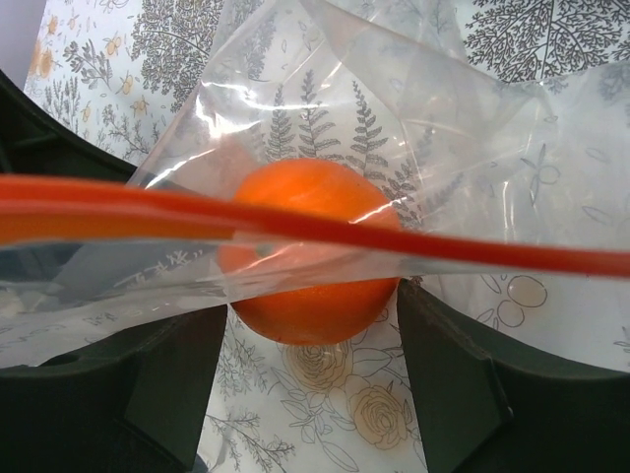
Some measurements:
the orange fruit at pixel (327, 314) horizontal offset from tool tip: 0.2 inches right.
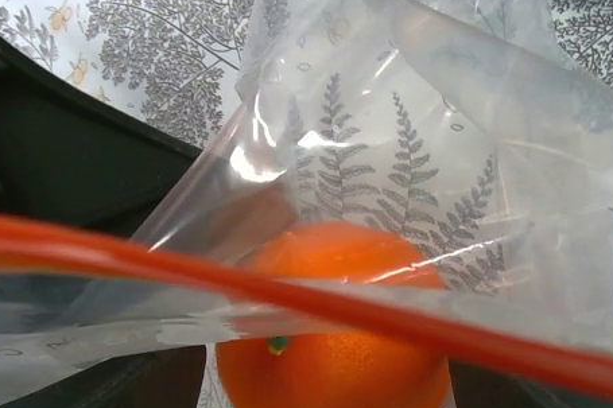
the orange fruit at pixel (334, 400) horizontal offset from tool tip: 0.1 inches right.
